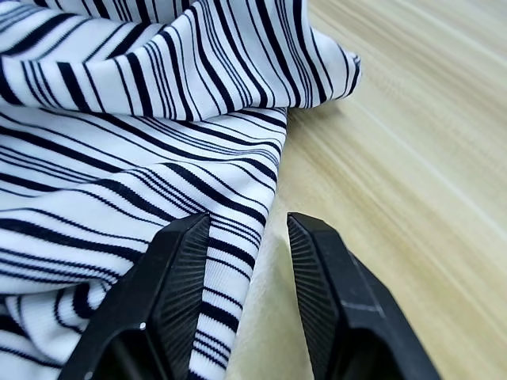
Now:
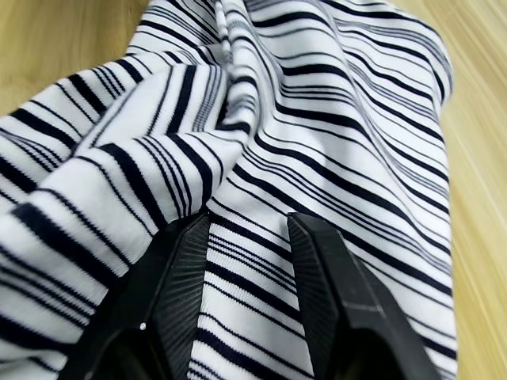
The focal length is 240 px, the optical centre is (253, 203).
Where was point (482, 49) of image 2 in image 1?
[357, 16]
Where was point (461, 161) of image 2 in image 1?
[370, 132]
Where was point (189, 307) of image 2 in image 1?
on the gripper
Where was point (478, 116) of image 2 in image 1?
[373, 81]
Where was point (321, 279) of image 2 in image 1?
on the gripper
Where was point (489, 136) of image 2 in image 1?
[390, 96]
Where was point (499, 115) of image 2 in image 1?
[393, 71]
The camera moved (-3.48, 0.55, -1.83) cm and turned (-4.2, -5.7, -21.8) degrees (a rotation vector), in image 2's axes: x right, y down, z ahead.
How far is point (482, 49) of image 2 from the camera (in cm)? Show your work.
In image 1: (357, 16)
Lens distortion: too large to triangulate
Estimated depth ≈ 21.7 cm
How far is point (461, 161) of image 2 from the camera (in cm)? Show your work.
In image 1: (370, 132)
Lens distortion: small
With the camera's turn undone = (370, 132) rotated by (4.2, 5.7, 21.8) degrees = (427, 166)
Shift in x = 427 - 461 = -34 px
Pixels from centre = 427 - 253 = 174 px
Depth = (focal length × move right - pixels from centre × move ahead) / shift = (240 × (-3.48) - 174 × (-1.83)) / (-34) = (-835.2 - (-318.42)) / (-34) = -516.78 / (-34) = 15.2 cm
